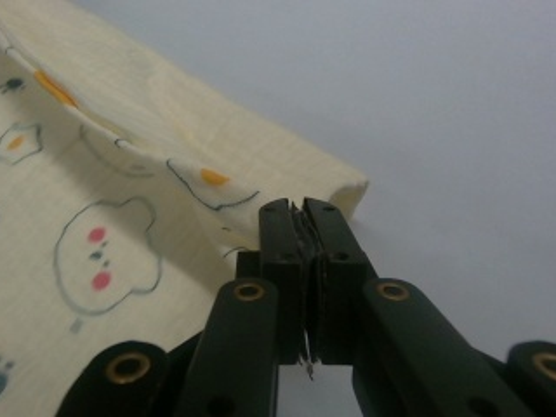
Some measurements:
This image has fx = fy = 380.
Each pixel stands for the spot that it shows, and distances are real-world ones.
How far do you reckon the point at (379, 294) is from the point at (339, 35)?
Answer:
Around 21.9 centimetres, point to point.
Give me the range from the camera to the point at (358, 174).
Answer:
That's 18.6 centimetres.
Which is nearer to us in this shot, the point at (379, 294) or the point at (32, 327)?
Answer:
It looks like the point at (379, 294) is nearer.
How far away does the point at (275, 252) sit from the point where this was shot?
Answer:
It's roughly 8.2 centimetres from the lens.
Does the point at (339, 35) appear deeper in the image than the point at (143, 238)? Reply YES or NO.
Answer:
YES
how far away is the point at (445, 169) from the camera in this shot
Answer:
Estimated at 18.7 centimetres.
